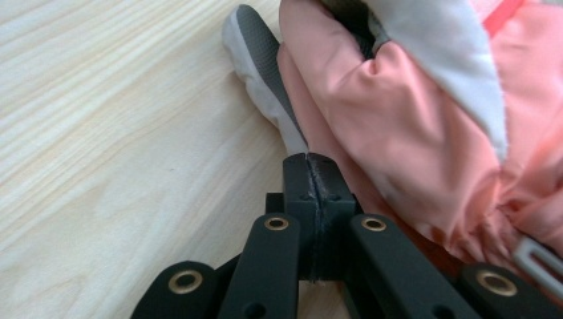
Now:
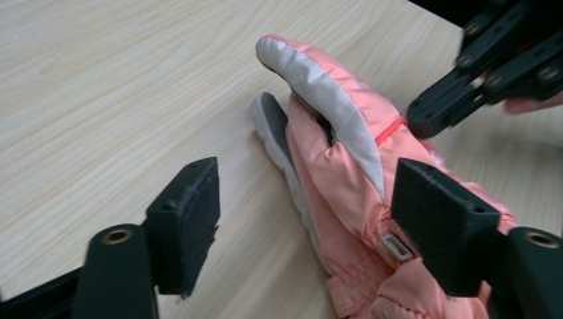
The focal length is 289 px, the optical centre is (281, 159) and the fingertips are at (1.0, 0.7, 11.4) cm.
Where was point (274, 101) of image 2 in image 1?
[256, 17]
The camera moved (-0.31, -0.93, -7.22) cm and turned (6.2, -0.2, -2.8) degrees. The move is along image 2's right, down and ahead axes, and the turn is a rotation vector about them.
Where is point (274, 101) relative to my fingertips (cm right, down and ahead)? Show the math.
Same point in image 1: (256, 17)
Lens distortion: small
Without the rotation = (256, 17) rotated by (-6.2, 0.2, 2.8) degrees = (264, 53)
Parallax in y = 53 − 101 = -48 px
Pixels from centre = 53 − 159 = -106 px
Depth = (focal length × move down − pixels from centre × move ahead) / parallax = (289 × (-0.93) − (-106) × (-7.22)) / (-48) = (-268.77 − 765.32) / (-48) = -1034.09 / (-48) = 21.5 cm
Right of the camera = (x − centre x) × depth / focal length = (274 − 281) × 21.5 / 289 = -0.5 cm
Down from the camera = (y − centre y) × depth / focal length = (101 − 159) × 21.5 / 289 = -4.3 cm
Offset = (right, down, depth) − fingertips = (-0.5, -4.3, 21.5) − (1.0, 0.7, 11.4) = (-1.5, -5.0, 10.1) cm
If I closed now, would that point be between the fingertips? no
